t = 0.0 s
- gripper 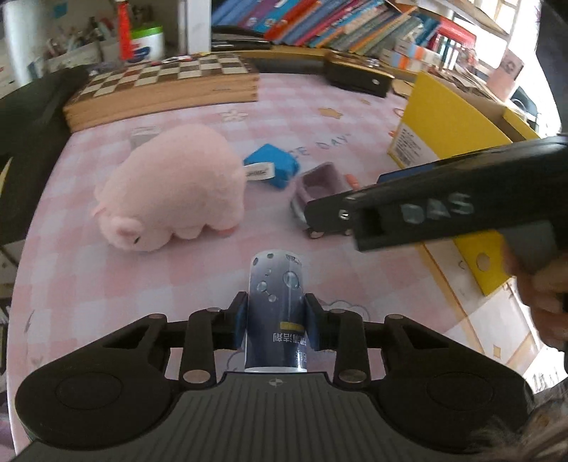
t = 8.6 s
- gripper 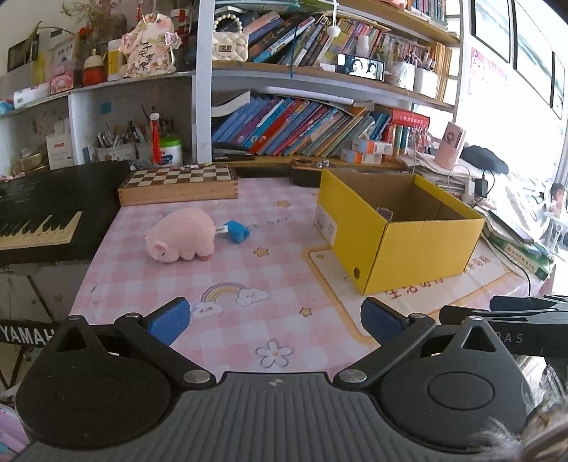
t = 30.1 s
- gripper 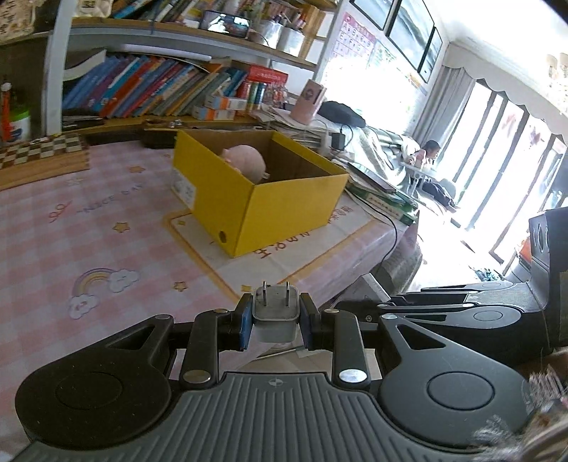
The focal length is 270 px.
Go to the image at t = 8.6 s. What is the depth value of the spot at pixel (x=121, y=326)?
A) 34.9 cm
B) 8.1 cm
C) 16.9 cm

B

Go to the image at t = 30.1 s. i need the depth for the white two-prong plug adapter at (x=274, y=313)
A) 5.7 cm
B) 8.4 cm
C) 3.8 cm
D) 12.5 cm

D

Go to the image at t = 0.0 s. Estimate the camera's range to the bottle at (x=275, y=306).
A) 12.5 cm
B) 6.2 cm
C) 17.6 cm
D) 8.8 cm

A

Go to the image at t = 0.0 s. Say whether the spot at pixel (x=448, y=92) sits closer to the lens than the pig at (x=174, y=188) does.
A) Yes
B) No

B

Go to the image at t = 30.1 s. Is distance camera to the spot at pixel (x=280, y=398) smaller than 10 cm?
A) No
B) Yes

B

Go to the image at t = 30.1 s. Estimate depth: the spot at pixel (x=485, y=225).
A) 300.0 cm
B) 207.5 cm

A

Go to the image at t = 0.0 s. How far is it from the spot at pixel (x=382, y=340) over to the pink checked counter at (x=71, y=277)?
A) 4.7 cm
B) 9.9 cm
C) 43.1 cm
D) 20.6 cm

D

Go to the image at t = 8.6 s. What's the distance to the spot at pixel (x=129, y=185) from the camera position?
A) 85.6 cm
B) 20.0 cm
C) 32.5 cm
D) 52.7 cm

D

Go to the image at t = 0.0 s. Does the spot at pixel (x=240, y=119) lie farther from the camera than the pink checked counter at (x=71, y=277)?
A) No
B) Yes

B

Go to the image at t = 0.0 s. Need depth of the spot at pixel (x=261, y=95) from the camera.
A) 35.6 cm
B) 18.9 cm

A

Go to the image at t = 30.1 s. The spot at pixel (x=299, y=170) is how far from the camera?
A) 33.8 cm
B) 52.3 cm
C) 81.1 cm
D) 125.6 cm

B

